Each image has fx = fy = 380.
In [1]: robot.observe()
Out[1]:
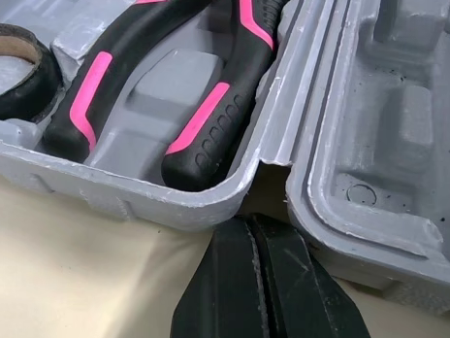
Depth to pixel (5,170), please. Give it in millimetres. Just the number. 96
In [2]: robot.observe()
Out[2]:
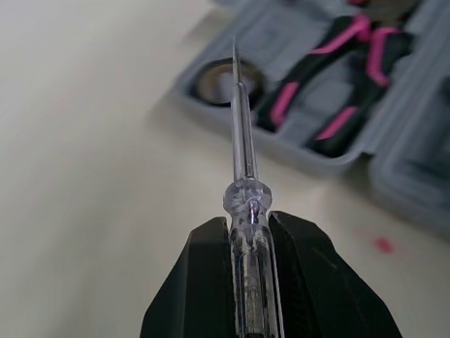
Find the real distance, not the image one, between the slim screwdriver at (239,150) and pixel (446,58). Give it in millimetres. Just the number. 169
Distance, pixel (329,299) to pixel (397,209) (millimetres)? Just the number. 133
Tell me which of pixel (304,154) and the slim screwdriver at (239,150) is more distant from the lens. pixel (304,154)
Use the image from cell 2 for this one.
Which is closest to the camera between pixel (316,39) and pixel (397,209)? pixel (397,209)
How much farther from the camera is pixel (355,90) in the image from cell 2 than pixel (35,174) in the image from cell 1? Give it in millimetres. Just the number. 125
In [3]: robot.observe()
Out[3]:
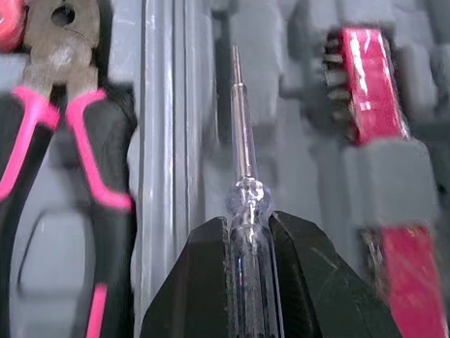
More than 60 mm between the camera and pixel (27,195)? Yes.
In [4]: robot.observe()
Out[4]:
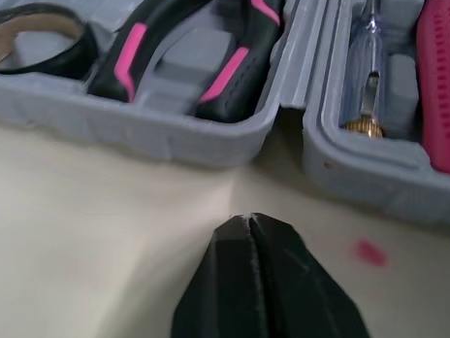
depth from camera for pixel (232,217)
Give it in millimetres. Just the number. 100
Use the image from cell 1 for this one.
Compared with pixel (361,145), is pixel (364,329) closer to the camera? Yes.
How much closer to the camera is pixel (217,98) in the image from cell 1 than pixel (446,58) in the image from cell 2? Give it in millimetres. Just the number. 118
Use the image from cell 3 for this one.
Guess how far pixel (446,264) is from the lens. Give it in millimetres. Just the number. 134
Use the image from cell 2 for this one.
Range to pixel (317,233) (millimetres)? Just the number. 82
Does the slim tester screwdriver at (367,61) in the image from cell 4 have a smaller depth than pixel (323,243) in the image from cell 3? No.
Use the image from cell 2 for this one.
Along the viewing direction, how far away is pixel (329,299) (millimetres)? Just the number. 63
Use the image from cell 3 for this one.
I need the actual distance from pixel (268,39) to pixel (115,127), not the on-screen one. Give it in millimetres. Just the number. 67
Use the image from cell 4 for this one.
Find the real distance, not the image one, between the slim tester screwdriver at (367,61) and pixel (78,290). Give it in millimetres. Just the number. 115
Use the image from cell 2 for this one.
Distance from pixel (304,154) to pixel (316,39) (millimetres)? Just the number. 89
